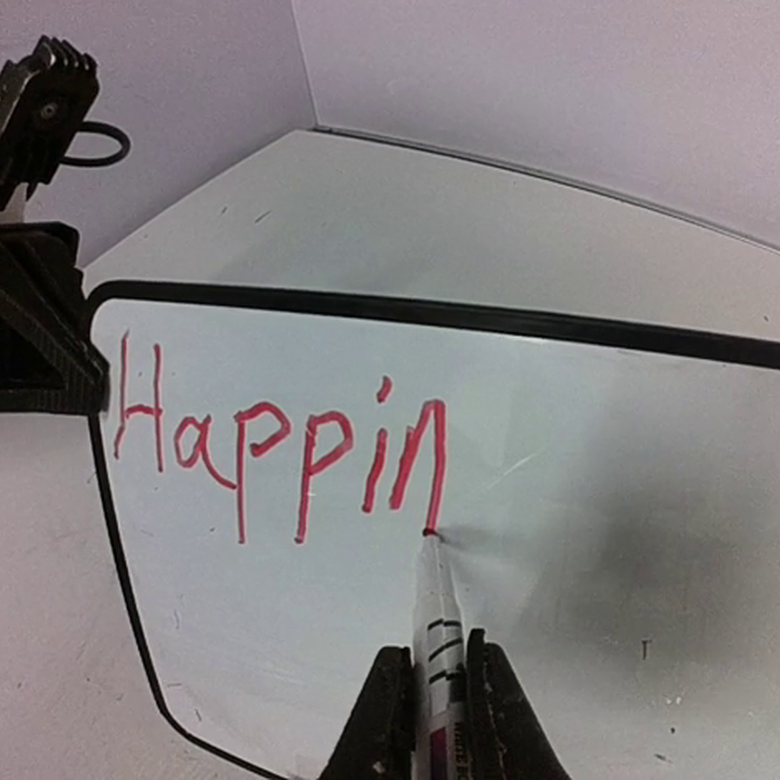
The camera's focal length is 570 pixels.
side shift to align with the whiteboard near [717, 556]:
right by 6cm
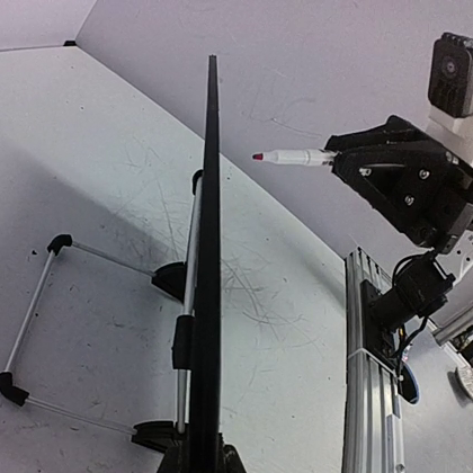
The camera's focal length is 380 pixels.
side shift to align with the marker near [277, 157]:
right by 4cm
